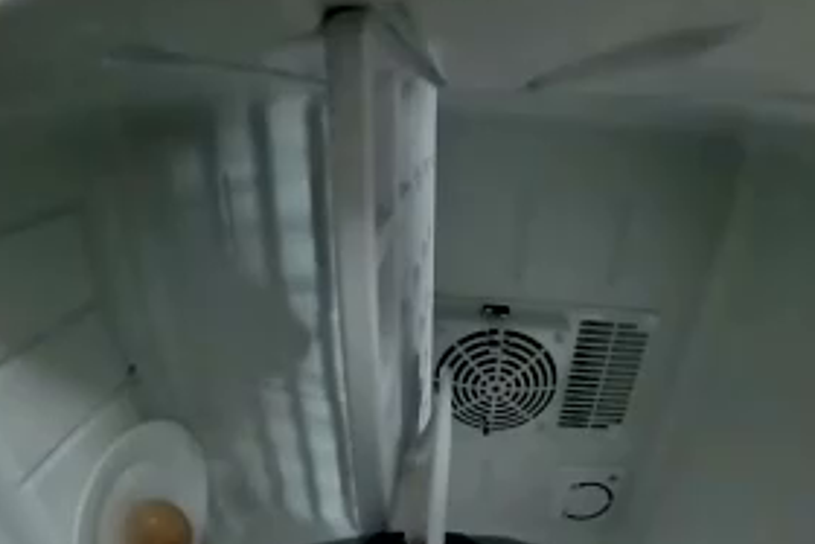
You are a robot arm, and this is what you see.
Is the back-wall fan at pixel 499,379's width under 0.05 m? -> No.
